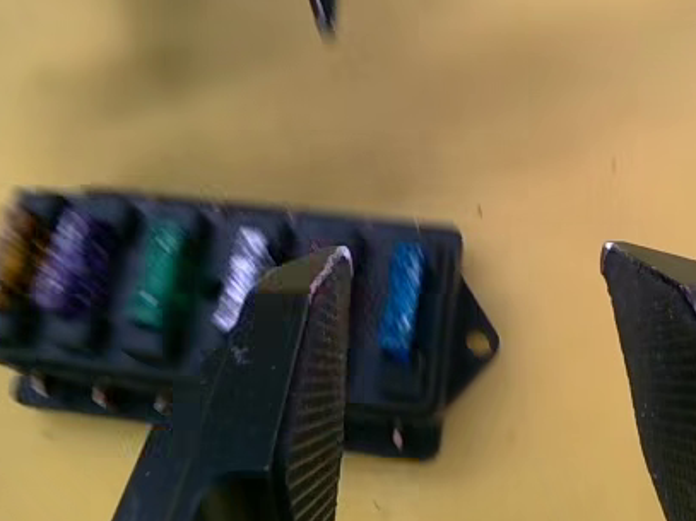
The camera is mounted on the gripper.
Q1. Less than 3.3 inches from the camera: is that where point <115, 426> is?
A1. No.

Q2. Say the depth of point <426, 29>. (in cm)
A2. The camera is 17.9 centimetres from point <426, 29>.

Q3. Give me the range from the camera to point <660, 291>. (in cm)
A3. That's 7.7 centimetres.

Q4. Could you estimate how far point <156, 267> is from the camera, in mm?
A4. It's 137 millimetres away.

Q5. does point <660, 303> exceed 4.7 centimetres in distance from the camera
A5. Yes.

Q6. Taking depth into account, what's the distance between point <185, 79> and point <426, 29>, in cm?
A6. 6.6 centimetres

